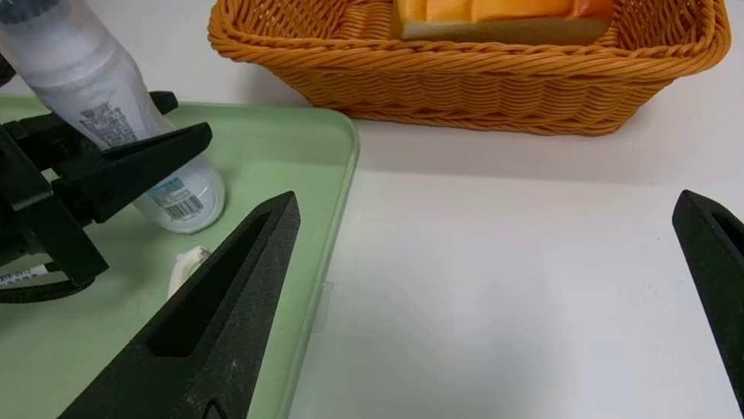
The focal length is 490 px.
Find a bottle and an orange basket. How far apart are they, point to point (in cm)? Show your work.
Bottle: pixel (19, 0), depth ≈ 17.6 cm
Orange basket: pixel (302, 10), depth ≈ 36.9 cm
Difference in the image plane ≈ 9.5 cm
Depth difference = 36.9 - 17.6 = 19.3 cm
Total distance = √(difference in the image plane² + depth difference²) = √(9.5² + 19.3²) = 21.5 cm
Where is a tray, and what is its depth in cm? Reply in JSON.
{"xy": [32, 348], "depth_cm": 27.3}
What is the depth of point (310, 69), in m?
0.281
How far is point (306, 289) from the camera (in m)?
0.285
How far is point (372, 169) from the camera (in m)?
0.336
